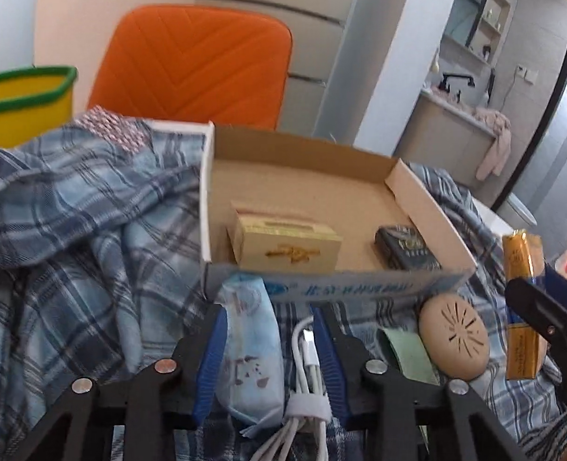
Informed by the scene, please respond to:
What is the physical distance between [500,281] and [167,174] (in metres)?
0.385

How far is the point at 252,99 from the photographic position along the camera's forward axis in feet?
1.307

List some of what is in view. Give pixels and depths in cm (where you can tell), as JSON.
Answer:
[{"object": "pale cigarette box", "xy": [287, 245], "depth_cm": 14.7}, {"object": "dark pack", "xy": [405, 247], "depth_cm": 23.9}, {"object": "plaid cloth", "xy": [36, 254], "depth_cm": 10.9}, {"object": "coiled white cable", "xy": [305, 375]}, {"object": "pale blue tissue pack", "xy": [252, 347], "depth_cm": 11.9}, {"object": "green card", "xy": [407, 352]}]

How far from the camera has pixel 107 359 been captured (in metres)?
0.121

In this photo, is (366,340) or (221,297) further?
(366,340)

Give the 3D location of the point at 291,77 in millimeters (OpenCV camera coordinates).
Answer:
(36, -540, 909)

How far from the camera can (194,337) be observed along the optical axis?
8.9cm

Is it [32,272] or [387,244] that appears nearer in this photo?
[32,272]

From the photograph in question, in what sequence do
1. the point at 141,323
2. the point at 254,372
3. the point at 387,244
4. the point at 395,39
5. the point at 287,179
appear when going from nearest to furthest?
the point at 254,372 < the point at 141,323 < the point at 387,244 < the point at 287,179 < the point at 395,39

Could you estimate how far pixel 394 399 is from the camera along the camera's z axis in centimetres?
6.1

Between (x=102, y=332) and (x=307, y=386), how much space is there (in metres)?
0.116

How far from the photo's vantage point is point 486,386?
6.31 inches

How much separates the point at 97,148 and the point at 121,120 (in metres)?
0.092

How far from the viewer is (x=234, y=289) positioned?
141mm

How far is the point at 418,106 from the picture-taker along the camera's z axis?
1218 mm

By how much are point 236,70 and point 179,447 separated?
0.452 metres

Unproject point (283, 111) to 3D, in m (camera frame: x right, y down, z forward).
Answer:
(0.004, -0.440, 0.997)

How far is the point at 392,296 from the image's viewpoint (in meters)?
0.207
